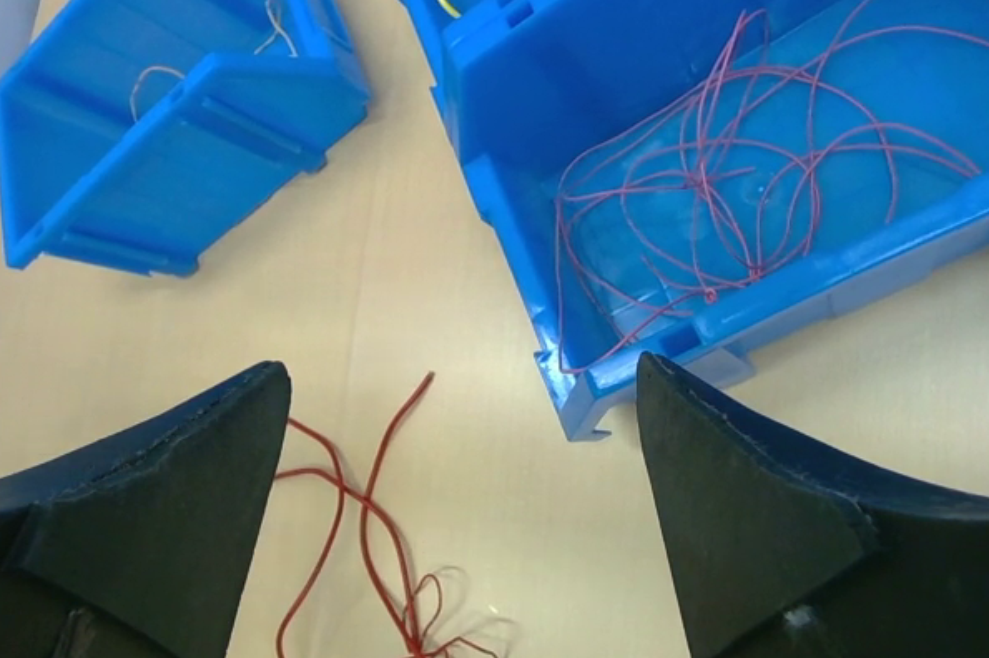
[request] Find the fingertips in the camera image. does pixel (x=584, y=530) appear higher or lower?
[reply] Lower.
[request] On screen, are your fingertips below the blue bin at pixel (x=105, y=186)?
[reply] Yes.
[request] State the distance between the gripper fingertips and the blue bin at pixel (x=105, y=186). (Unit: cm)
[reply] Approx. 32.6 centimetres.
